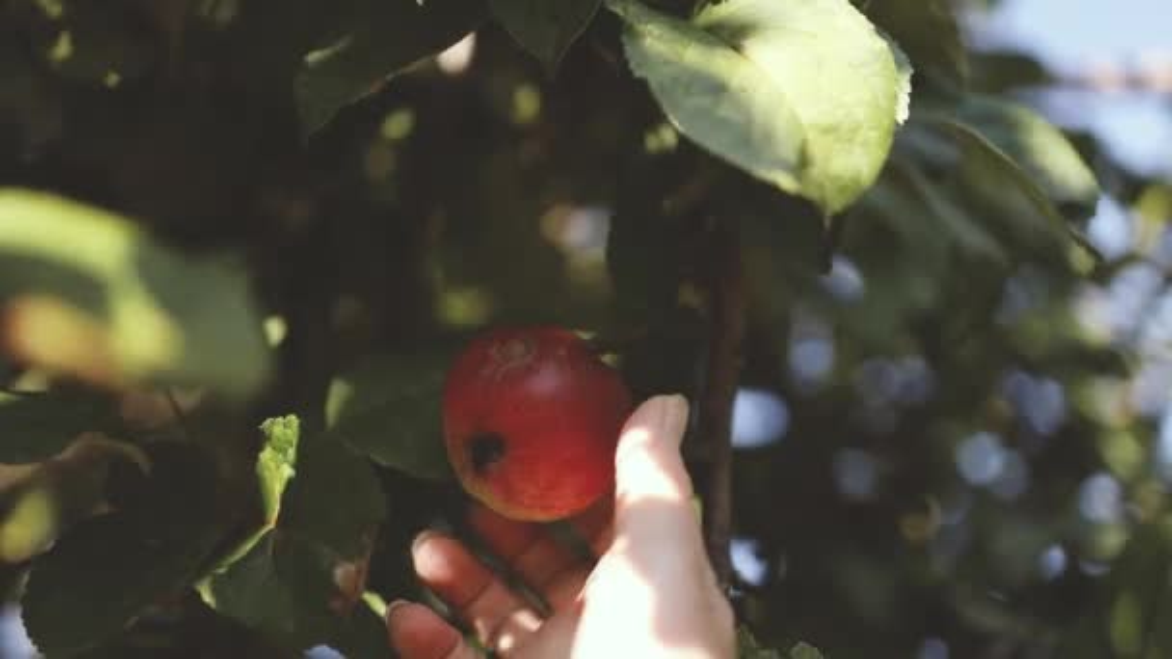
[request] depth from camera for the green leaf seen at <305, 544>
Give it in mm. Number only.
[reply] 552
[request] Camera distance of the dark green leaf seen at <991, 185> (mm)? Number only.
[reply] 759
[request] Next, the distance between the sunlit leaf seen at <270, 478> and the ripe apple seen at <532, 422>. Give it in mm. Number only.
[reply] 83
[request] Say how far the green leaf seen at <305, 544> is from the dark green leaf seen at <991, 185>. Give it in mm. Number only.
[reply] 332
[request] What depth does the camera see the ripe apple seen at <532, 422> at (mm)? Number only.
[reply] 598
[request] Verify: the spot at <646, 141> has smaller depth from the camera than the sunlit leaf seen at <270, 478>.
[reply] no
